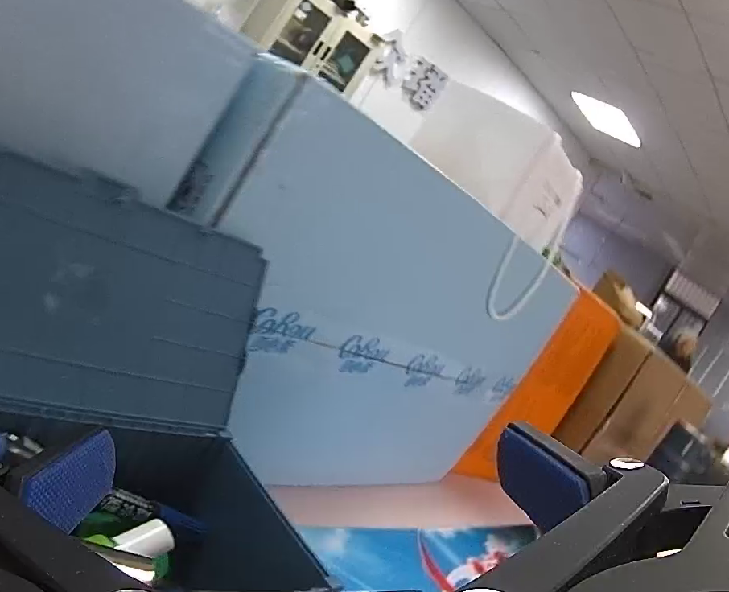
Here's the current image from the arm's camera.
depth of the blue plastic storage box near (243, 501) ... 29.0 centimeters
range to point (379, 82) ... 454.0 centimeters
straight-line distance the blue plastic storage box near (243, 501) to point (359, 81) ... 415.4 centimeters
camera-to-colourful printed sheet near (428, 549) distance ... 52.4 centimeters
